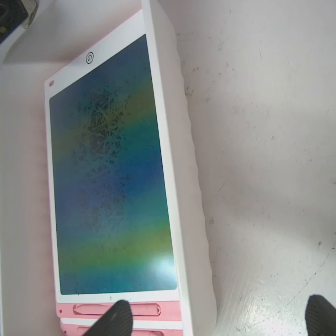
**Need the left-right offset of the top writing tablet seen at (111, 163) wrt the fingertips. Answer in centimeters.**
Roughly 8.4 centimeters to the left for the top writing tablet seen at (111, 163).

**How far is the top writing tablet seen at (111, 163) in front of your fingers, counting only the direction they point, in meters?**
0.128 meters more.

